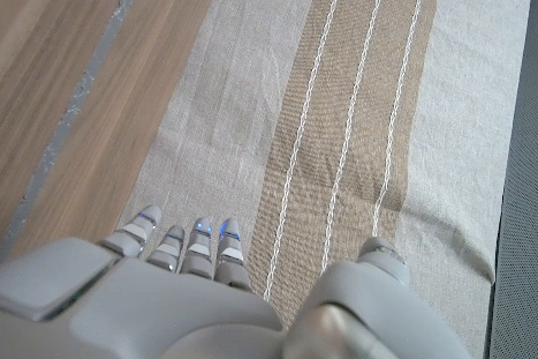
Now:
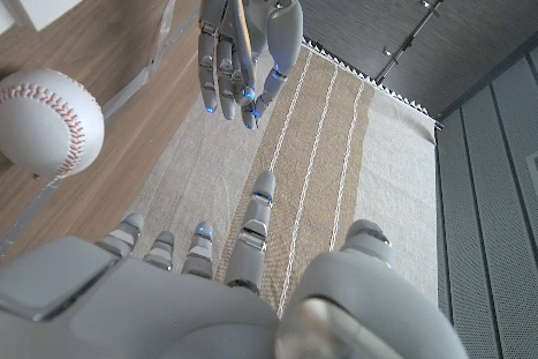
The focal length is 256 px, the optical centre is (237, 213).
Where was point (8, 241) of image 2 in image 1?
[90, 77]
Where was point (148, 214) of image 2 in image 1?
[195, 93]
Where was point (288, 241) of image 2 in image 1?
[344, 118]
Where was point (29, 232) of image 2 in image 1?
[104, 74]
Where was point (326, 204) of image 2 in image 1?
[388, 76]
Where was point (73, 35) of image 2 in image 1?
out of view
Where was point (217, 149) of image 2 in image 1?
[262, 15]
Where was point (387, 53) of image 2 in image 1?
out of view
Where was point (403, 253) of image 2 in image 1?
[473, 128]
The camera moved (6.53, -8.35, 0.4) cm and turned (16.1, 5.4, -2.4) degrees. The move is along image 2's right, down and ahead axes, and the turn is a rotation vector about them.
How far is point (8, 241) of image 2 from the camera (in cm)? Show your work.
In image 1: (90, 77)
Lens distortion: small, but non-square pixels can throw off triangulation
Estimated depth ≈ 25.7 cm
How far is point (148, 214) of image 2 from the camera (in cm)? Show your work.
In image 1: (195, 93)
Lens distortion: small, but non-square pixels can throw off triangulation
Estimated depth ≈ 57.7 cm
